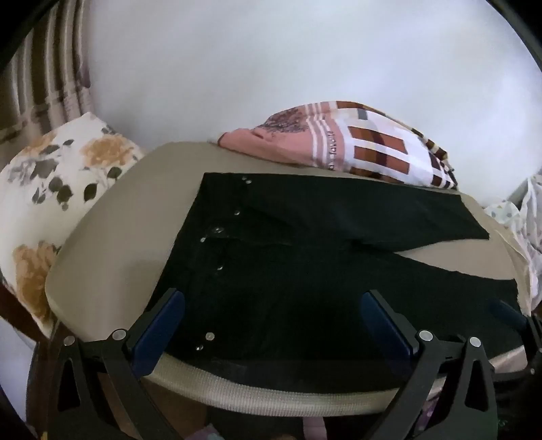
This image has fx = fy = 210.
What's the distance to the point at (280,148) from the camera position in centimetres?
47.8 cm
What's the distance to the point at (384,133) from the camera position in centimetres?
46.5 cm
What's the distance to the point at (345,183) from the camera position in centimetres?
44.6 cm
